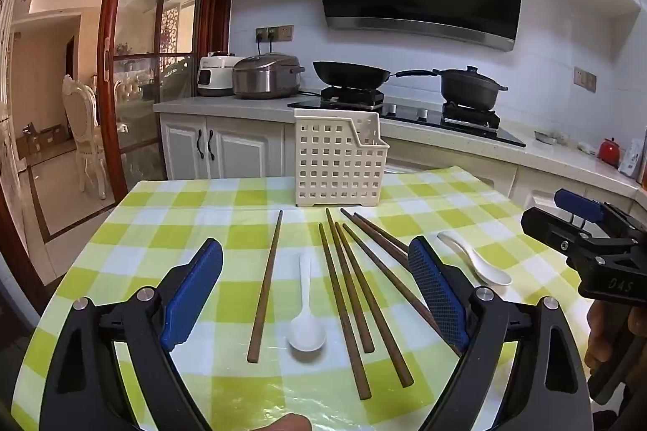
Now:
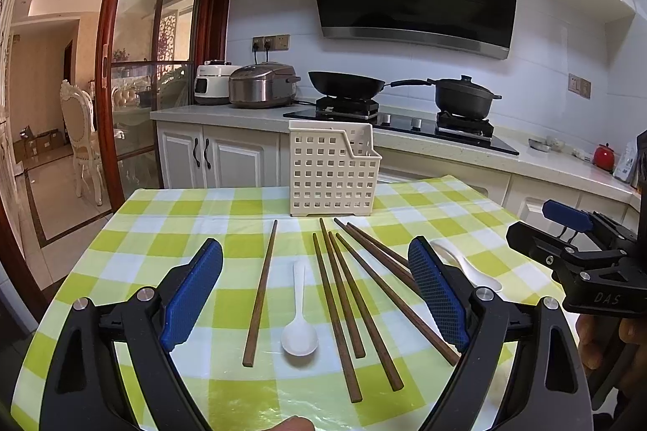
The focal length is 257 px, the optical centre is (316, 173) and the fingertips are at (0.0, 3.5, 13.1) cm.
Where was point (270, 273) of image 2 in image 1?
[276, 265]
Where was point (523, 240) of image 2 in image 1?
[538, 226]
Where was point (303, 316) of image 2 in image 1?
[310, 310]
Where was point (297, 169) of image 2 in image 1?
[303, 158]
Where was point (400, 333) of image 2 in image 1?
[410, 327]
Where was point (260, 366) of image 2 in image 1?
[265, 362]
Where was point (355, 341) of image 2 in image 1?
[364, 336]
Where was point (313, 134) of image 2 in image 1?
[319, 122]
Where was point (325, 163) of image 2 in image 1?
[331, 152]
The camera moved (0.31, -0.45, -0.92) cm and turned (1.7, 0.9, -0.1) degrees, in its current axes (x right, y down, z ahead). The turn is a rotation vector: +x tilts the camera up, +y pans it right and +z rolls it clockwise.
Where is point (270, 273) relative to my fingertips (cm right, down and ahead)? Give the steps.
In image 1: (276, 265)
Lens distortion: small
Corrected for the turn = (276, 265) rotated by (-1.7, -0.9, 0.1) degrees = (271, 274)
Shift in x = 271 - 270 = 1 px, too small to triangulate
Estimated depth ≈ 28.6 cm
Right of the camera ≈ -5.4 cm
Down from the camera ≈ 11.8 cm
Offset = (right, down, depth) - fingertips = (-5.4, 11.8, 28.6) - (0.0, 3.5, 13.1) = (-5.4, 8.3, 15.5) cm
Between the fingers? no
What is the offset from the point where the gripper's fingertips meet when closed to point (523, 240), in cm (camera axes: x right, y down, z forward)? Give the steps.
In image 1: (538, 226)
Lens distortion: too large to triangulate
Estimated depth ≈ 11.8 cm
Right of the camera ≈ 13.0 cm
Down from the camera ≈ 4.2 cm
Offset = (right, down, depth) - fingertips = (13.0, 4.2, 11.8) - (0.0, 3.5, 13.1) = (13.0, 0.7, -1.3) cm
Between the fingers? no
